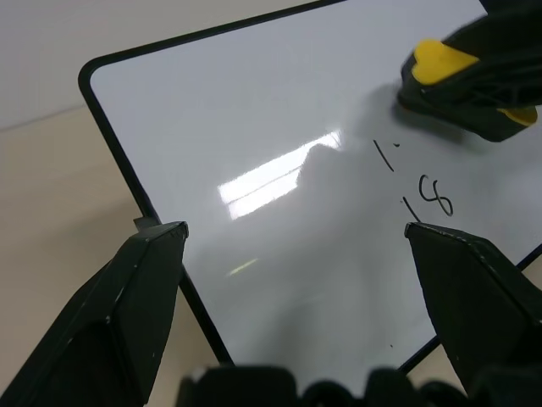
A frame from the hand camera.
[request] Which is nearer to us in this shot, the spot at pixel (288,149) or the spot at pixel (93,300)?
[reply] the spot at pixel (93,300)
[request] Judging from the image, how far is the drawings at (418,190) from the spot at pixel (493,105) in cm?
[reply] 5.1 centimeters
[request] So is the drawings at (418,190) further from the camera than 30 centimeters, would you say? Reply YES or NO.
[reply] NO
